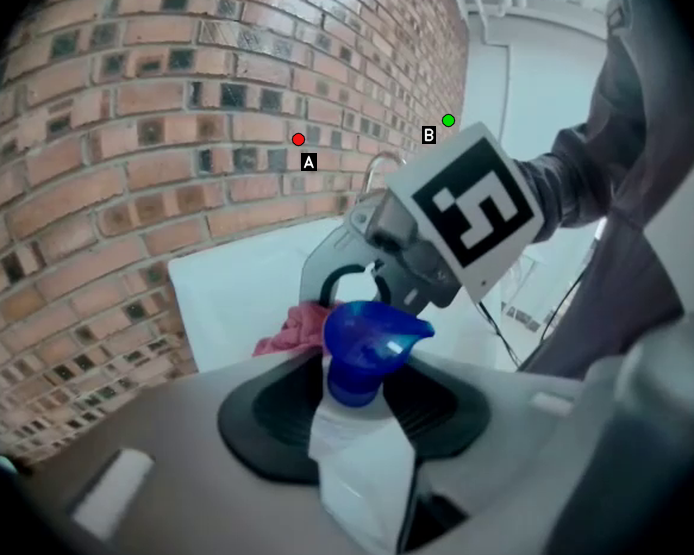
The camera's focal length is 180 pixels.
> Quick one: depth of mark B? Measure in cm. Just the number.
90.5
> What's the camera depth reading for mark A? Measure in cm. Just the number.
34.2
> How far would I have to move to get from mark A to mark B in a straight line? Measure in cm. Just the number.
127.6
